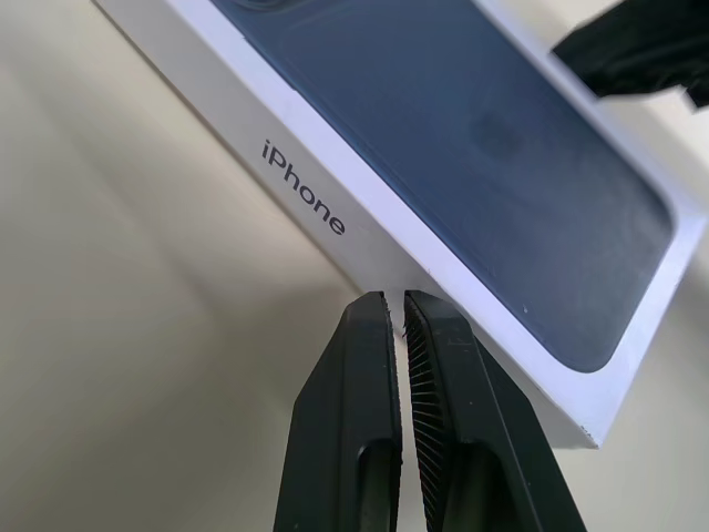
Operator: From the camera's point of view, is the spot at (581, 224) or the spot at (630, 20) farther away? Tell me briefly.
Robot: The spot at (630, 20), it's more distant.
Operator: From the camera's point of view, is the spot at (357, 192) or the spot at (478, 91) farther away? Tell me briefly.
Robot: The spot at (478, 91), it's more distant.
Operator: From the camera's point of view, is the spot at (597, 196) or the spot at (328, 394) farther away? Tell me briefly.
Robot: The spot at (597, 196), it's more distant.
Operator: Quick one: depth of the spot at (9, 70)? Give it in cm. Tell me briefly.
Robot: Roughly 10.4 centimeters.
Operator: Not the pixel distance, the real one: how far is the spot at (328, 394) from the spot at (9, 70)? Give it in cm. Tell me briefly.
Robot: It's about 11.2 centimeters.
